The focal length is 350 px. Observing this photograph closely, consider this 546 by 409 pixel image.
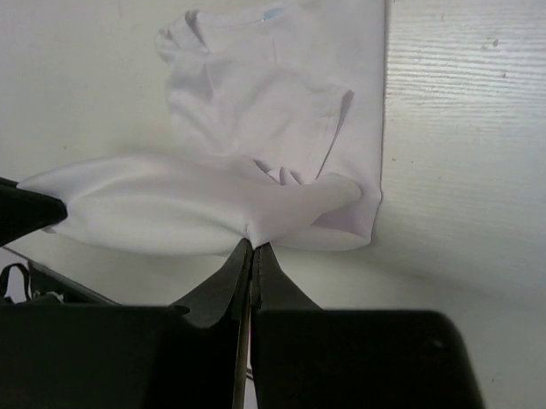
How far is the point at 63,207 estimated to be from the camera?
0.238 metres

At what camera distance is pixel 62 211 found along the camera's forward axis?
238mm

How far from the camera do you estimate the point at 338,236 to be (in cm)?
27.3

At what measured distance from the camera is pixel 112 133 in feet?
1.462

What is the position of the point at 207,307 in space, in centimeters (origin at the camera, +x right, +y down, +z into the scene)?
(-1.4, 2.3, 7.6)

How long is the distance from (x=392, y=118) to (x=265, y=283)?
22.3 centimetres

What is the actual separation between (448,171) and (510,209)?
0.048m

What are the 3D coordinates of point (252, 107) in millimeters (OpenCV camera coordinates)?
(-20, -94, 336)

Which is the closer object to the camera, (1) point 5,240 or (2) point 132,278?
(1) point 5,240

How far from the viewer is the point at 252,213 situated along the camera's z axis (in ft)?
0.550

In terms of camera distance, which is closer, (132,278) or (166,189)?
(166,189)

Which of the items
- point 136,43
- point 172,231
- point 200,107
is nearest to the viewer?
point 172,231

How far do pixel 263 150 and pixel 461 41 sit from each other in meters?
0.180

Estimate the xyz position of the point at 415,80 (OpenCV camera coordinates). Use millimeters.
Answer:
(108, -94, 262)

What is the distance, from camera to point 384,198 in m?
0.285

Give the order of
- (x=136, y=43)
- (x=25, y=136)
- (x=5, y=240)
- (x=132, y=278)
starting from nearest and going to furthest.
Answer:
1. (x=5, y=240)
2. (x=136, y=43)
3. (x=132, y=278)
4. (x=25, y=136)

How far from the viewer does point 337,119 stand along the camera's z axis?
29.2 centimetres

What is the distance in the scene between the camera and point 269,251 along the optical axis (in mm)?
125

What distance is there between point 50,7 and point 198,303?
1.898 feet

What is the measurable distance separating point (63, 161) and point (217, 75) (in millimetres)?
309

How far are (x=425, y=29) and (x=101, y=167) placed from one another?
0.251 m

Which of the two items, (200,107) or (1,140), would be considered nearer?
(200,107)

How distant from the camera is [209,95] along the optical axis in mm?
359
